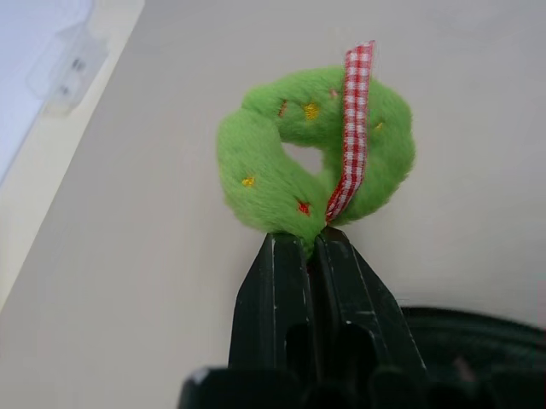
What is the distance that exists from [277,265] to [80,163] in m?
0.40

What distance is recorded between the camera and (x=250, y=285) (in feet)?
0.23

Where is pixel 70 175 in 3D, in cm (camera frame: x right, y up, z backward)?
(-23.8, 3.6, -39.2)

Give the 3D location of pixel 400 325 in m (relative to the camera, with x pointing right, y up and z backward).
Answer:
(0.024, -0.022, -0.062)

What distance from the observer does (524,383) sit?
0.05 m

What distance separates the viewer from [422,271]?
15.1 centimetres

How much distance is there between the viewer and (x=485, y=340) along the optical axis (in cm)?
12.2

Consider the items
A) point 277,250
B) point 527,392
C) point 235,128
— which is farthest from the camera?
point 235,128

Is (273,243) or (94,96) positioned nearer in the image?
(273,243)

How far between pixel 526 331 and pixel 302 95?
0.12m

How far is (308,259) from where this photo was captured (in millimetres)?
87

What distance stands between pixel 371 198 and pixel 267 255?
0.04 metres

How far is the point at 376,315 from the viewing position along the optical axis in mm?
63

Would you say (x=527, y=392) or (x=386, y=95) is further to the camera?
(x=386, y=95)

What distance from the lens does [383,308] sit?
2.55 inches

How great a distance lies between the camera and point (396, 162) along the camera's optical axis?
96mm

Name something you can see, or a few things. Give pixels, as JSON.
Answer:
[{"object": "green plush ring", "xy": [274, 169]}]
